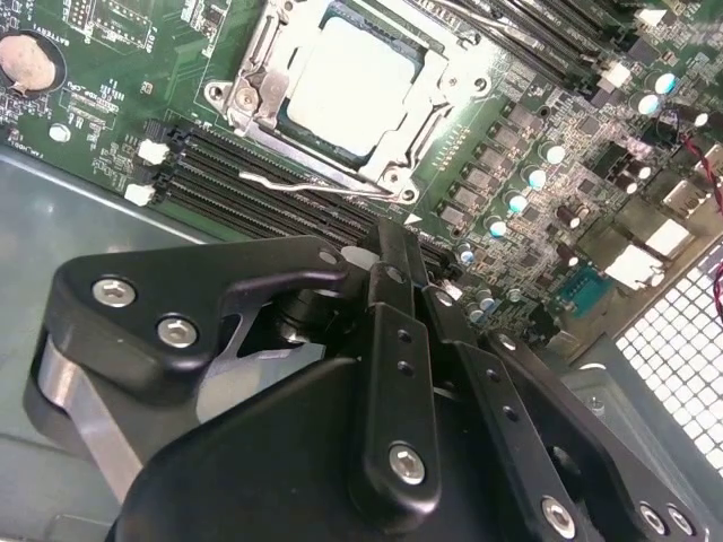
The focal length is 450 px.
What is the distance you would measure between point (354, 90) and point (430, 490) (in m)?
0.157

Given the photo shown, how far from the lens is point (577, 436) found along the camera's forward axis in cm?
9.4

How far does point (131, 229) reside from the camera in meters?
0.200

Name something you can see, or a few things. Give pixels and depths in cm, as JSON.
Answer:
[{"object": "cpu", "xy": [351, 82], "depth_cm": 17.8}, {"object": "green motherboard", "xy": [92, 113], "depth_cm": 18.8}]

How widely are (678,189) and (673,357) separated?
7.6cm

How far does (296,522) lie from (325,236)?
17.1cm

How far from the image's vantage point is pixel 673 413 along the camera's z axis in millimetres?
180

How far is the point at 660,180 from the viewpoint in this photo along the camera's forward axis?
0.210 m

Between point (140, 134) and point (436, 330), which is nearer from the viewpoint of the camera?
point (436, 330)

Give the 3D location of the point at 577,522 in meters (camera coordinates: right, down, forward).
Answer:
(0.032, 0.037, 0.065)

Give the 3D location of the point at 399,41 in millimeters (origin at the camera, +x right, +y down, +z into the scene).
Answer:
(16, -90, 175)

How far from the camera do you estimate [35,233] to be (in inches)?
8.30

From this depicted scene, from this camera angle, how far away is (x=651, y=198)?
0.690 ft

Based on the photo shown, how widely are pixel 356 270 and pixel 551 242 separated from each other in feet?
0.482

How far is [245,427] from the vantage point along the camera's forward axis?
6.5 cm

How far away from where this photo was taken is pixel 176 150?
0.611 feet

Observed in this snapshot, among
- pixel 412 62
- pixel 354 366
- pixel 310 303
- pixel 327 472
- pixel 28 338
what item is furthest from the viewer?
pixel 28 338
